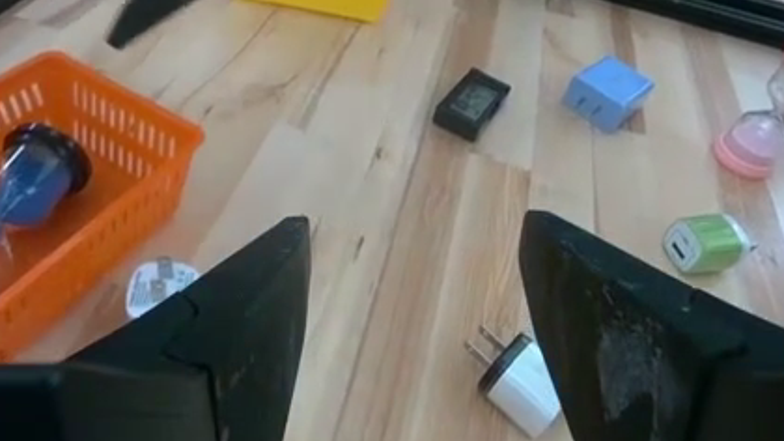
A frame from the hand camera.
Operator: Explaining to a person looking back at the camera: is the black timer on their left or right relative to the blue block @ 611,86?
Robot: right
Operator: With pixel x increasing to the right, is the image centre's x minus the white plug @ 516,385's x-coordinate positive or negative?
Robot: negative
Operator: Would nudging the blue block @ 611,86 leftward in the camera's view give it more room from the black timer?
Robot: no
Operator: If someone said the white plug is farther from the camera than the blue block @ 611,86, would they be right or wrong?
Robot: wrong
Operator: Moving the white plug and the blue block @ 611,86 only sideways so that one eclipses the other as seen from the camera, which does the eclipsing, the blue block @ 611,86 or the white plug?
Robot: the white plug
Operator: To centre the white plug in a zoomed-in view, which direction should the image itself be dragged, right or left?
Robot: left
